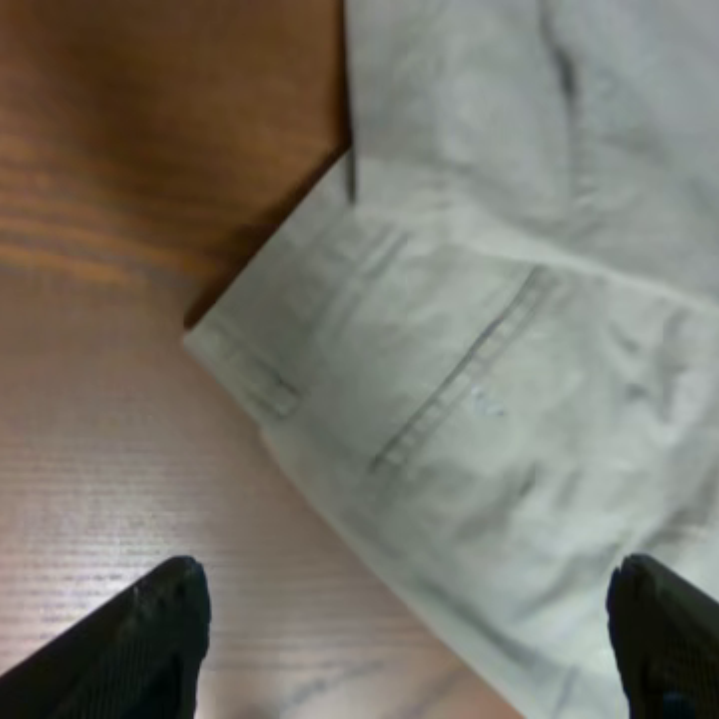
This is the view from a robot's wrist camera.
Prompt: Forward gap along the approach axis between gripper tips and the cloth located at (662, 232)?
1: 289 mm
2: 199 mm
Response: 1: 289 mm

Prompt: Exercise: find the lateral displacement from the fingertips to the cloth.
1: 141 mm right
2: 141 mm left
Response: 1: 141 mm right

